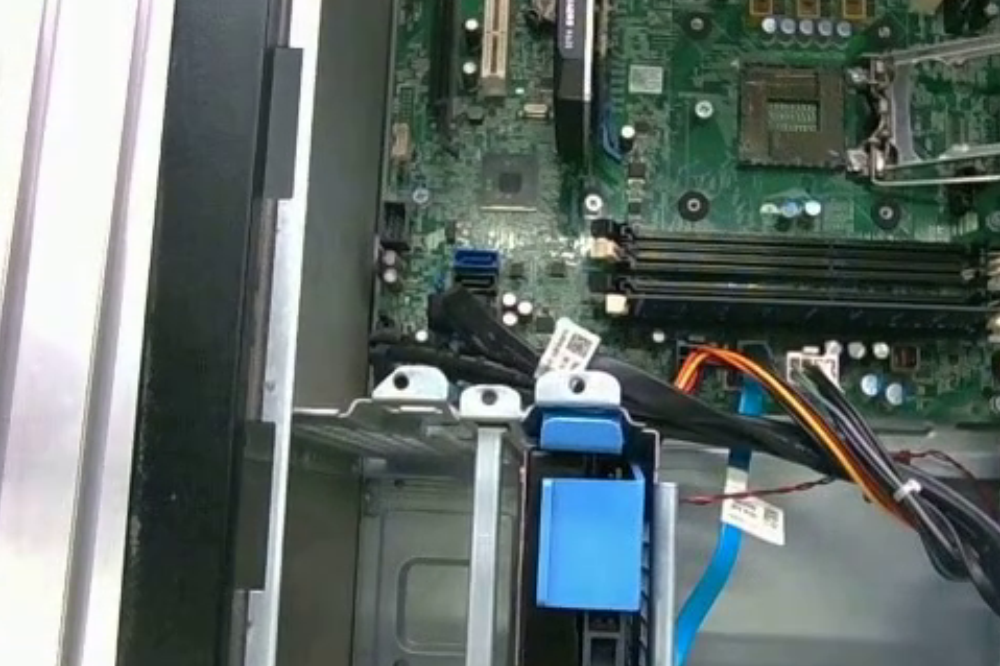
the square metal-capped processor chip @ x=794, y=128 how wide
A. 2.5 cm B. 4.0 cm C. 1.6 cm
B.
Estimate, in the real 3D scene, the distance from the square metal-capped processor chip @ x=794, y=128 to the motherboard @ x=635, y=107.
A. 9.2 cm B. 6.4 cm C. 4.4 cm
B.
Please report the distance between the lens and the green board @ x=683, y=40.
A. 57.6 cm B. 172.3 cm C. 99.6 cm D. 33.3 cm
D.
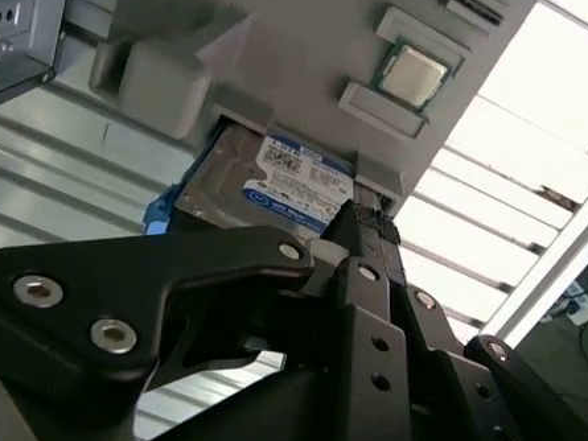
Please report the distance between the lens and the square metal-capped processor chip @ x=414, y=75.
A. 61.7 cm B. 121.4 cm C. 31.4 cm D. 238.8 cm
C.
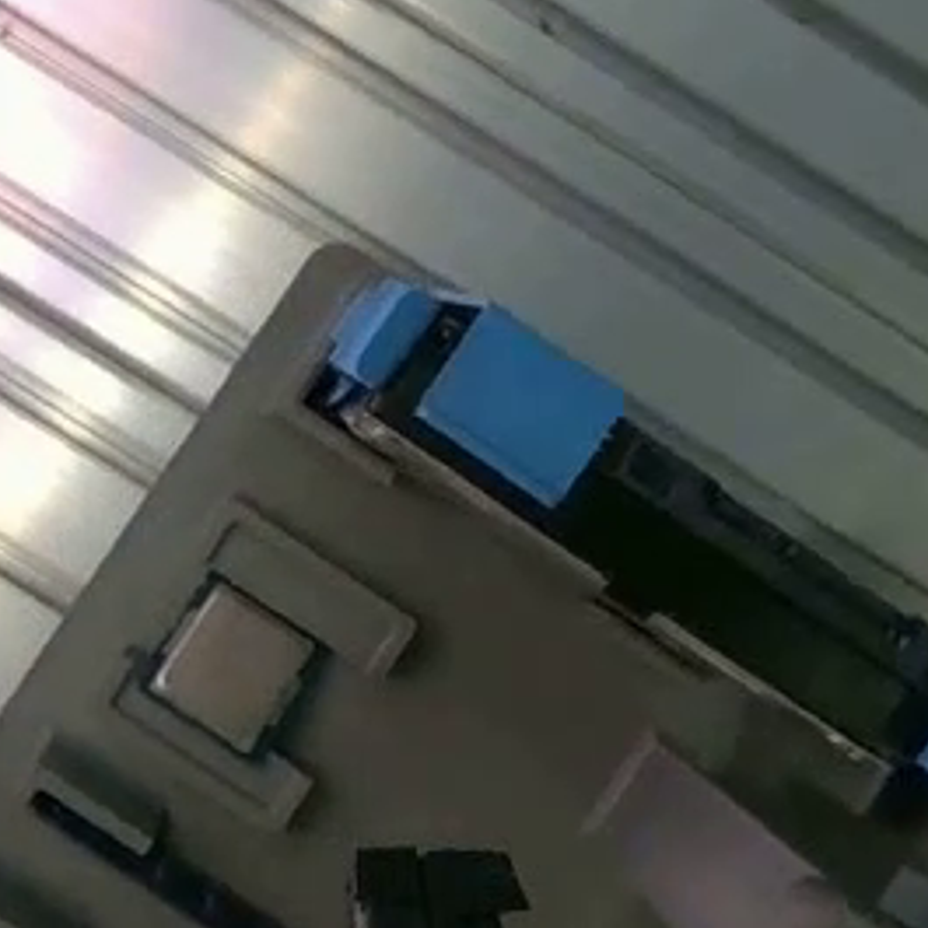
Please report the distance between the lens and the square metal-capped processor chip @ x=229, y=667.
A. 19.4 cm B. 63.1 cm C. 35.0 cm D. 10.8 cm
C.
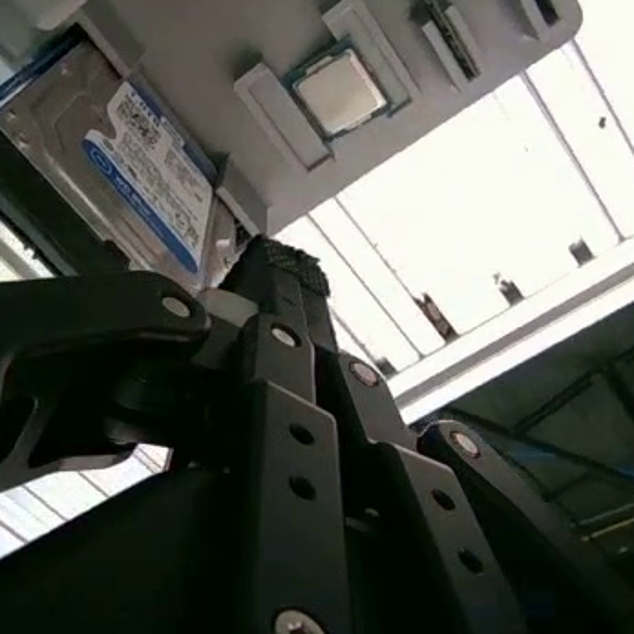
Please report the distance between the lens and the square metal-capped processor chip @ x=337, y=90.
A. 66.3 cm B. 137.0 cm C. 15.5 cm D. 32.1 cm
D.
